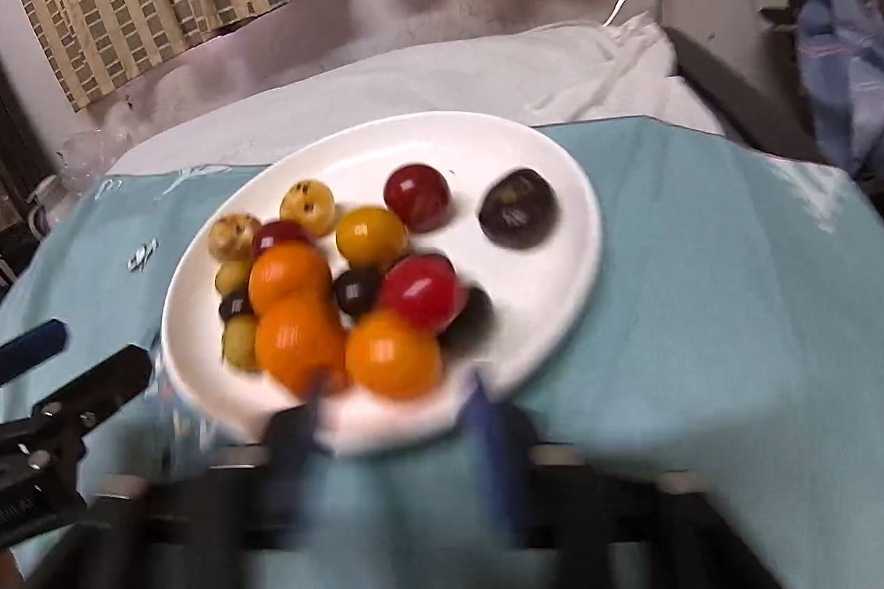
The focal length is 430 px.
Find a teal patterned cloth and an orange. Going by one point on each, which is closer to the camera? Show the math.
Teal patterned cloth: pixel (756, 339), depth ≈ 12.8 cm
Orange: pixel (393, 360), depth ≈ 16.0 cm
Depths: 12.8 < 16.0
Closer: teal patterned cloth
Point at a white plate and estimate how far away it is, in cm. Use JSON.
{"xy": [540, 288], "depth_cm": 19.5}
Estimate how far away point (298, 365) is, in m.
0.171
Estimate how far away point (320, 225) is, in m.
0.272
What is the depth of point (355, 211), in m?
0.229
